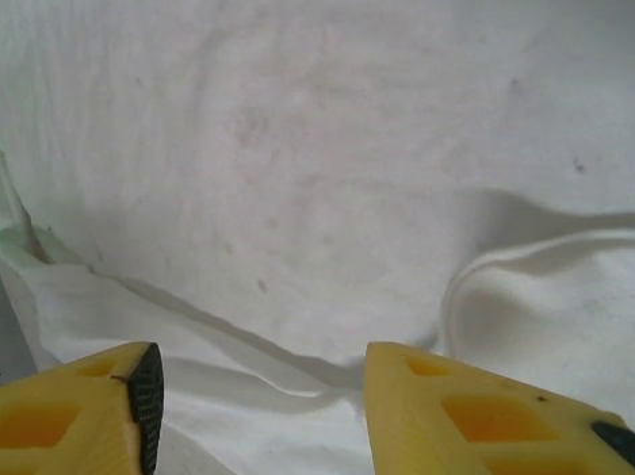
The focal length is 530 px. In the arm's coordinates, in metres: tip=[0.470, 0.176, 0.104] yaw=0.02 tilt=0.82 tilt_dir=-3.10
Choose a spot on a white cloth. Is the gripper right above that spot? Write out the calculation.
White cloth: pixel (283, 76)
Spot straight below the gripper: (498, 191)
Error right in the image ≈ -0.084 m
Error up in the image ≈ 0.016 m
Image right, in the arm's axes = (cos(yaw), sin(yaw)) = (cos(0.02), sin(0.02)) = (1.000, 0.020)
Image up, in the arm's axes = (-sin(yaw), cos(yaw)) = (-0.020, 1.000)
Move = error right × image right + error up × image up = -0.084 × (1.000, 0.020) + 0.016 × (-0.020, 1.000) = (-0.084, 0.014) m
Goal = tip + move = (0.470, 0.176) + (-0.084, 0.014) = (0.386, 0.190) m
Length of the move = √((-0.084)² + 0.014²) = 0.085 m
Lined up (within 0.02 m)? 0.085 ≥ 0.02, so no
